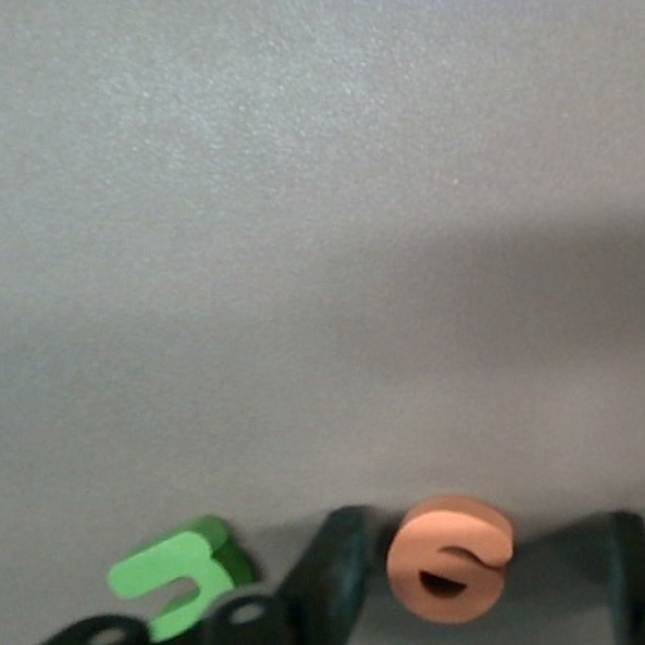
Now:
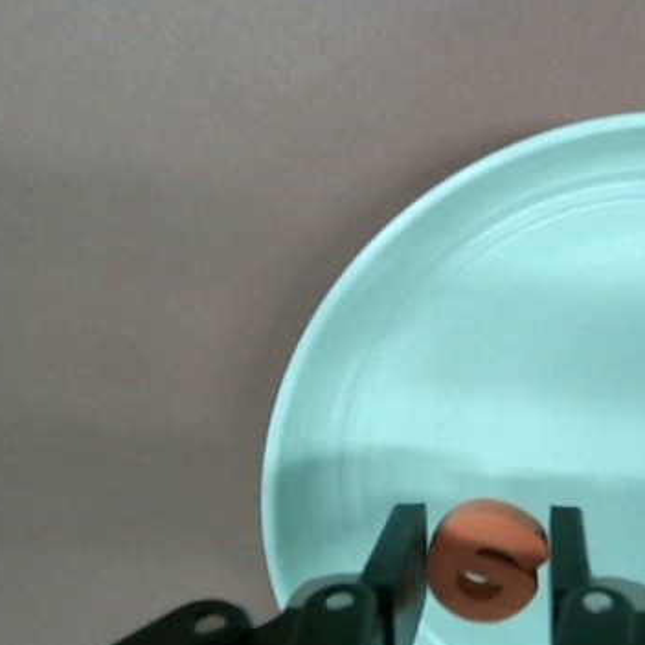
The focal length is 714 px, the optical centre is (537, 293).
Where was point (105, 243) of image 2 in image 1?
out of view
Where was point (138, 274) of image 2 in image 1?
out of view
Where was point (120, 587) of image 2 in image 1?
out of view
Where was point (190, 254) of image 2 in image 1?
out of view
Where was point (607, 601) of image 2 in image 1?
on the gripper
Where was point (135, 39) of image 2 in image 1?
out of view
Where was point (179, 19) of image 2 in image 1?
out of view
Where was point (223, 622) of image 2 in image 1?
on the gripper
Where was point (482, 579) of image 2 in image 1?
moved
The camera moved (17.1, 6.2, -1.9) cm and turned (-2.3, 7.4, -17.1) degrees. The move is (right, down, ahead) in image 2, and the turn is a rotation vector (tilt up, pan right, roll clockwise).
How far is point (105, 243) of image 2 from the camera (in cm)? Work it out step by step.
In image 1: out of view, so can't triangulate
Depth by eye ≈ 18.1 cm
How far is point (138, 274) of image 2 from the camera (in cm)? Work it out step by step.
In image 1: out of view, so can't triangulate
Depth by eye ≈ 18.3 cm
